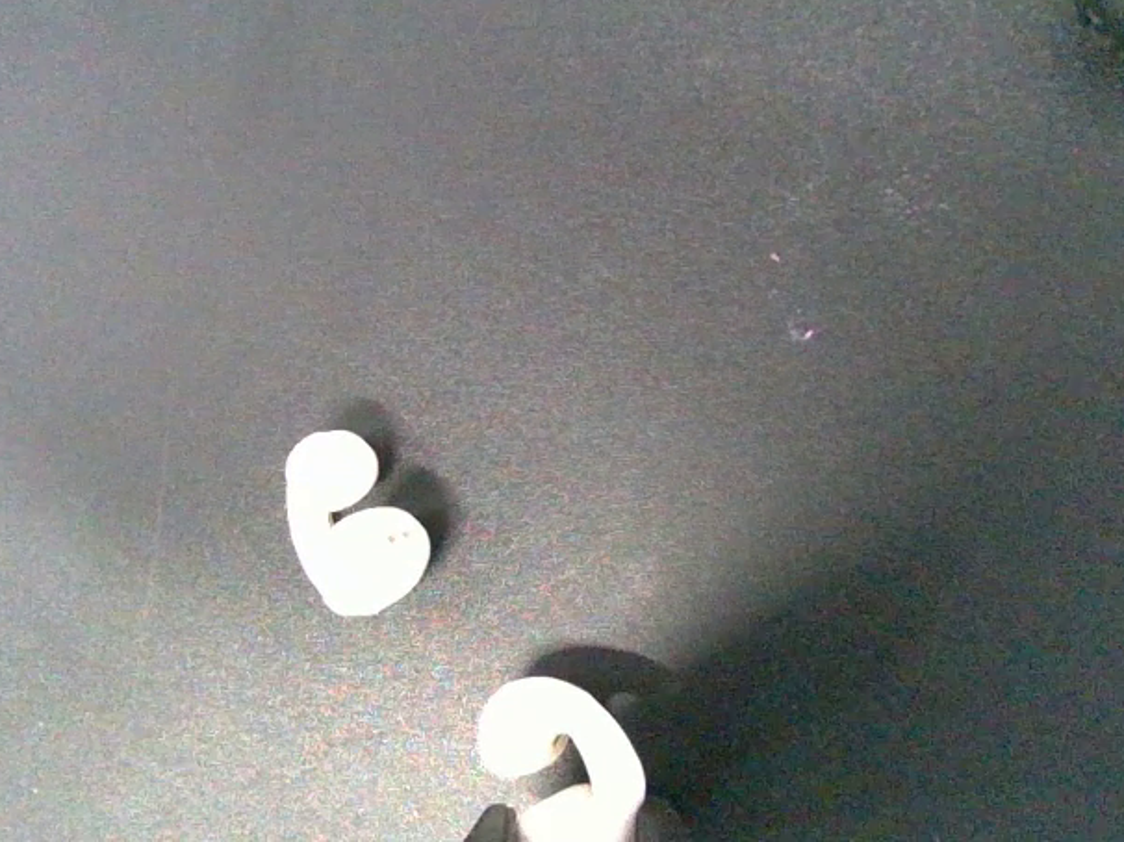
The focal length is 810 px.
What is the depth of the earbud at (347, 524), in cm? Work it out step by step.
Actual size ~ 2.8 cm
Endpoints: (295, 446), (396, 599)
Size in the image = sqrt((396 - 295)**2 + (599 - 446)**2) = 183 px
Distance from the camera = focal length * actual size / size in the image = 810 * 2.8 / 183 = 12.4 cm
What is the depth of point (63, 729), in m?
0.165
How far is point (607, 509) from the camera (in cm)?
10.9
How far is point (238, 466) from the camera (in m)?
0.139
